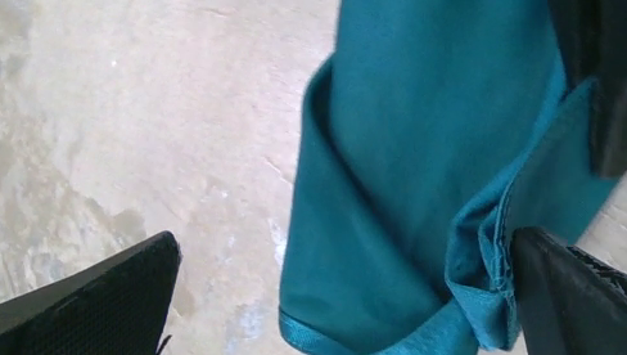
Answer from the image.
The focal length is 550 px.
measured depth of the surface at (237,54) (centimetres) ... 22.5
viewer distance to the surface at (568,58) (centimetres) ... 13.6
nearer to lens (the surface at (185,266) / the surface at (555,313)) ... surface at (555,313)
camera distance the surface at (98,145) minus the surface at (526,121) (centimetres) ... 9.4
